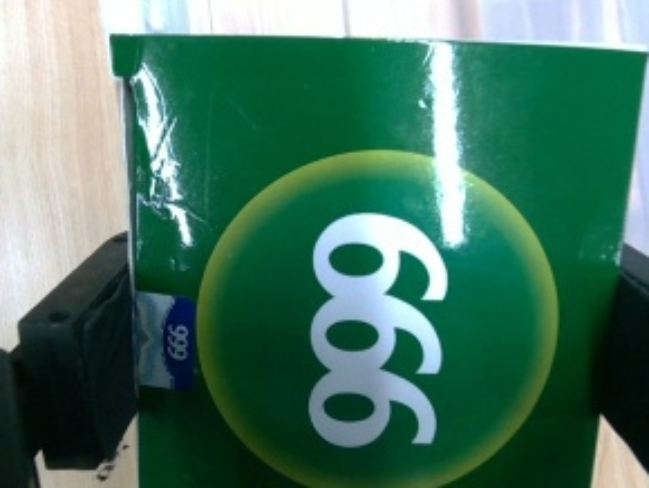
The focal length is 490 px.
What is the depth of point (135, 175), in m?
0.072
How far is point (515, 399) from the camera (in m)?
0.076
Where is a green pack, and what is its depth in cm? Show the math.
Position in the image: (381, 180)
Opposite edges: (133, 260), (617, 263)
Apparent size = √((617 - 133)² + (263 - 260)²) = 484 px
Real size ≈ 7.3 cm
Depth = focal length · real size / apparent size = 490 · 7.3 / 484 = 7.4 cm
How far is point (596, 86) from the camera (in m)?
0.068
